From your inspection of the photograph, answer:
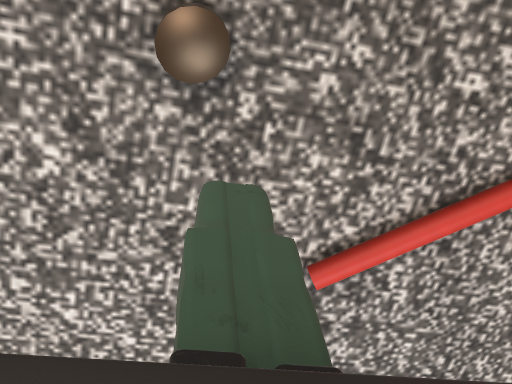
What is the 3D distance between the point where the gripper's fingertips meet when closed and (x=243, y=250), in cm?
3.9

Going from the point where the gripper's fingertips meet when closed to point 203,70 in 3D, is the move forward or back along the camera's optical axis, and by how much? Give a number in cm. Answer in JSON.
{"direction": "forward", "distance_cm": 13.0}

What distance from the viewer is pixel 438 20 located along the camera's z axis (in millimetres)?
308

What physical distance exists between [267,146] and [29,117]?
154 millimetres

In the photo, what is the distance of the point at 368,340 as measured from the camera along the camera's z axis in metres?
0.43

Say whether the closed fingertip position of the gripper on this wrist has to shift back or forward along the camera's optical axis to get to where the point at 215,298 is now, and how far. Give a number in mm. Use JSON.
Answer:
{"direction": "back", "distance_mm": 56}

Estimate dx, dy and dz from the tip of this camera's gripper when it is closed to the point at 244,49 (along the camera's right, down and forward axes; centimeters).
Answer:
(0.1, -9.5, 15.0)

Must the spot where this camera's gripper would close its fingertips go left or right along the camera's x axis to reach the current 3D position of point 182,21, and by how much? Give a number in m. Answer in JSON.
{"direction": "left", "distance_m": 0.033}

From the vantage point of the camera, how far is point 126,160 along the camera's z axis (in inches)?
12.87

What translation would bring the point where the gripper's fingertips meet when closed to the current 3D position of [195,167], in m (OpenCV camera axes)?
(-0.034, -0.023, 0.182)

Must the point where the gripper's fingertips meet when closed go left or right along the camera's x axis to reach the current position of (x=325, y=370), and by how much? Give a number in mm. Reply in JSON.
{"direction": "right", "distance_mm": 20}

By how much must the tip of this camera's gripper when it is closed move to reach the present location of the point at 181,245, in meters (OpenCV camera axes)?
(-0.047, 0.034, 0.209)

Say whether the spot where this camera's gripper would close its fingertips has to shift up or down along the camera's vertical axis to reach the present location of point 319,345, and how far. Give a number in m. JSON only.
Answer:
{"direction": "down", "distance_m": 0.023}

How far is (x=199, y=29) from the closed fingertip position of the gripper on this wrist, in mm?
155

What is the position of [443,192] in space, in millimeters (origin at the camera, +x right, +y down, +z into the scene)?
(142, 0, 366)

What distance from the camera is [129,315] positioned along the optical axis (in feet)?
1.26

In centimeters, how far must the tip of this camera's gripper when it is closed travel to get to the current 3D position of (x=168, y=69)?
15.9

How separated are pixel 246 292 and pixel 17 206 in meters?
0.28

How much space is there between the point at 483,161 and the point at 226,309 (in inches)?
12.57

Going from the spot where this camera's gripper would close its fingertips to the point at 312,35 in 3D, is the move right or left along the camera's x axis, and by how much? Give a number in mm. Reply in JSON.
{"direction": "right", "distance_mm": 43}
